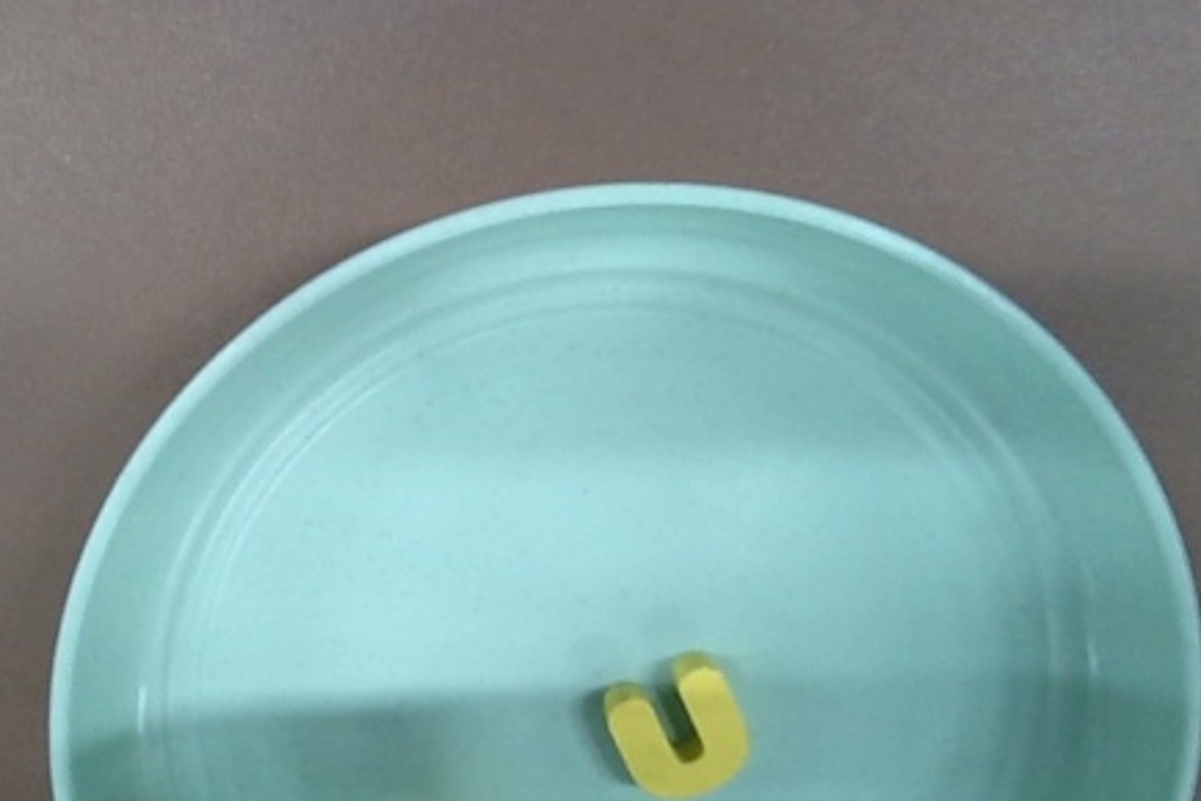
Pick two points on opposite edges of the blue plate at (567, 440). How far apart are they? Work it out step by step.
True size ≈ 19.2 cm
Edge pixels: (53, 752), (1176, 539)
Apparent size = √((1176 - 53)² + (752 - 539)²) = 1143 px
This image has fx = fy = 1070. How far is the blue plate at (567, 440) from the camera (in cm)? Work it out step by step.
Depth = focal length × true size / apparent size = 1070 × 19.2 / 1143 = 18.0 cm
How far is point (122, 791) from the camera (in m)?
0.19
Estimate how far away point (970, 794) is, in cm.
20.5
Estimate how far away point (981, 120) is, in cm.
18.5
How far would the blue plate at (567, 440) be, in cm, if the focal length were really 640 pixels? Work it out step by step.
Depth = focal length × true size / apparent size = 640 × 19.2 / 1143 = 10.8 cm
